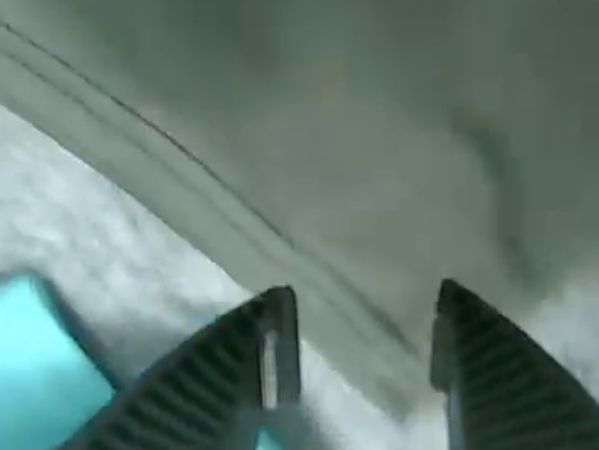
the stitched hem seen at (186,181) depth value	18.9 centimetres
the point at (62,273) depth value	20.3 centimetres
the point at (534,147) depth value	17.6 centimetres
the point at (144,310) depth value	20.5 centimetres
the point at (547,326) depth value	19.4 centimetres
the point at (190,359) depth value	11.1 centimetres
